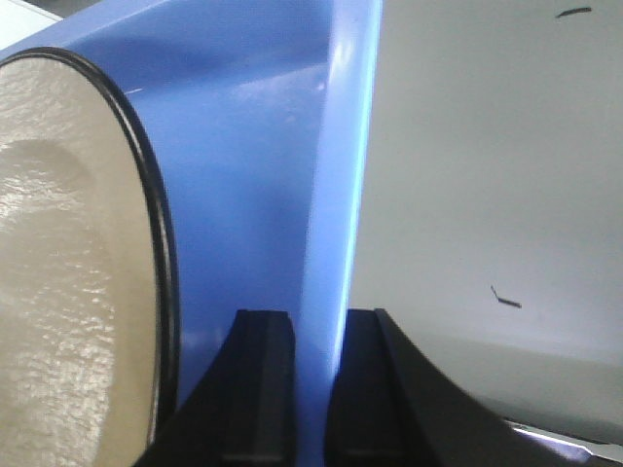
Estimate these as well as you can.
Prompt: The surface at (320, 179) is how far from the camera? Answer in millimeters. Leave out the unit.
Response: 112

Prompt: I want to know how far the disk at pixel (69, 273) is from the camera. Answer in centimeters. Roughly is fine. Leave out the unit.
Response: 14

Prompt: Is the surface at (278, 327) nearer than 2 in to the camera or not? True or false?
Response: False

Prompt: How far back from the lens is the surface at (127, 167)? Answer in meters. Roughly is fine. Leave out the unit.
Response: 0.12

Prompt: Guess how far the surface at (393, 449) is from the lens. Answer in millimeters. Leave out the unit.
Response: 67

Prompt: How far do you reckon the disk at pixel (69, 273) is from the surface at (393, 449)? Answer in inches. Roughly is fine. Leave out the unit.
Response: 4

